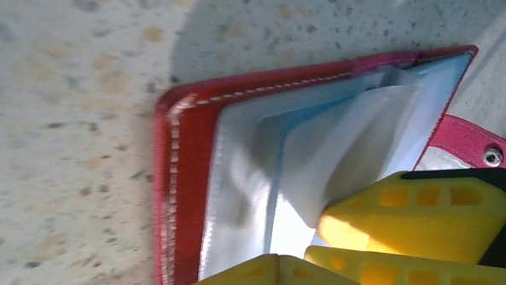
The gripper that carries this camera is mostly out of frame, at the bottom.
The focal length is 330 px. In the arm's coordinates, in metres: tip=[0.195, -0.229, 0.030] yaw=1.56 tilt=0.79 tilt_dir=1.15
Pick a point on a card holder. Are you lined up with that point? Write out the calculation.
Card holder: pixel (258, 149)
Where the gripper would land, going straight down: (246, 240)
Gap right in the image ≈ 0.009 m
Gap up in the image ≈ 0.032 m
Image right, in the arm's axes = (cos(yaw), sin(yaw)) = (cos(1.56), sin(1.56)) = (0.011, 1.000)
Image up, in the arm's axes = (-sin(yaw), cos(yaw)) = (-1.000, 0.011)
Move = gap right · image right + gap up · image up = 0.009 · (0.011, 1.000) + 0.032 · (-1.000, 0.011) = (-0.032, 0.009) m
Goal = tip + move = (0.195, -0.229) + (-0.032, 0.009) = (0.163, -0.220) m
Distance to move = √((-0.032)² + 0.009²) = 0.033 m
Lined up (within 0.02 m)? 0.033 ≥ 0.02, so no
